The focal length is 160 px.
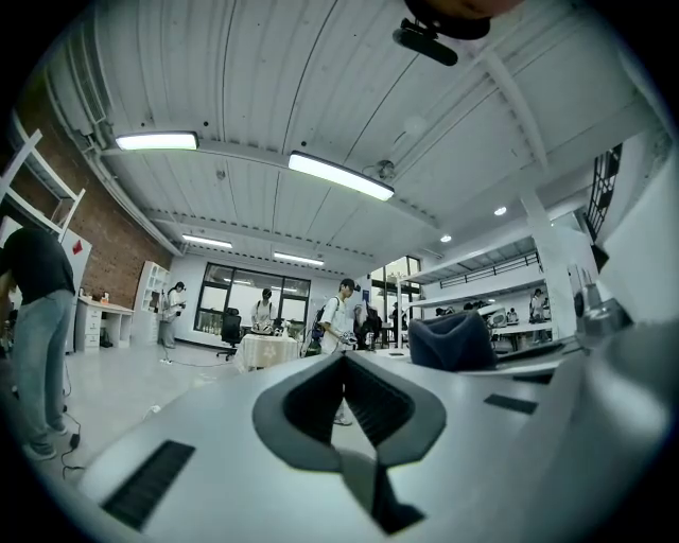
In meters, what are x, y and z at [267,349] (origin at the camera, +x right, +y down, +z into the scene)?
(-1.035, 1.110, 2.071)

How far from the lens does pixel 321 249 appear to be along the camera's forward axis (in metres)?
3.741

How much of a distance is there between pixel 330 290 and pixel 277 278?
1824 mm

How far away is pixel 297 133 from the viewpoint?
133.6 centimetres

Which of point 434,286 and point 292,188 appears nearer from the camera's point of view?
point 292,188

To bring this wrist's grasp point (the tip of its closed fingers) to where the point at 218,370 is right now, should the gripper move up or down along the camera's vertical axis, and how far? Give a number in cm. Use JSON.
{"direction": "down", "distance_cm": 176.9}

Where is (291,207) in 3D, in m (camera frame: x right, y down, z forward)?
(-0.818, -1.111, 2.536)

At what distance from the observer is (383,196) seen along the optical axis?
1.731 meters

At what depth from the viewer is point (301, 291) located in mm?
5229

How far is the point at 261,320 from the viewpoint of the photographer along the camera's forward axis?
104.08 inches

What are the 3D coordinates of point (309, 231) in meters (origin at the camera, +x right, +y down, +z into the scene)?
(-0.632, -0.858, 3.243)

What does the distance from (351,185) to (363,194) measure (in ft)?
1.333

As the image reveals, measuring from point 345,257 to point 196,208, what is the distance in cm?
345.1

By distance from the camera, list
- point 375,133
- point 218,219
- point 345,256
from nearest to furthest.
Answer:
1. point 375,133
2. point 218,219
3. point 345,256

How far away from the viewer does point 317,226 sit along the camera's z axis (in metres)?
3.047

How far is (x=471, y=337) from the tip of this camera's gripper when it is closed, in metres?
0.096

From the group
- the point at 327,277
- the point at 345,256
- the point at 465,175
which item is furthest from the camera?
the point at 327,277

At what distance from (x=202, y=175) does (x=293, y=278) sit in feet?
12.793

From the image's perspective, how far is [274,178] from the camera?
193.9 cm

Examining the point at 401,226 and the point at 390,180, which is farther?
the point at 401,226

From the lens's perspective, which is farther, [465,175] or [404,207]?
[404,207]

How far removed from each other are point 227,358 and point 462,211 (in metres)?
5.590

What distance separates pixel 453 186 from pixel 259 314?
370.0 centimetres

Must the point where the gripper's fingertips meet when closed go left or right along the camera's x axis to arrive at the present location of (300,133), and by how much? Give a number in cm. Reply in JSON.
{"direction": "left", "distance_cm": 41.5}

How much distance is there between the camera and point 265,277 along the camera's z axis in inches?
187.64

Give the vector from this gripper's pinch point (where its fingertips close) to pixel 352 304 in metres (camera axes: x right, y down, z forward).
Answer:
(0.478, 1.138, 5.718)

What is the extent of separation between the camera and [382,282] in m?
6.736
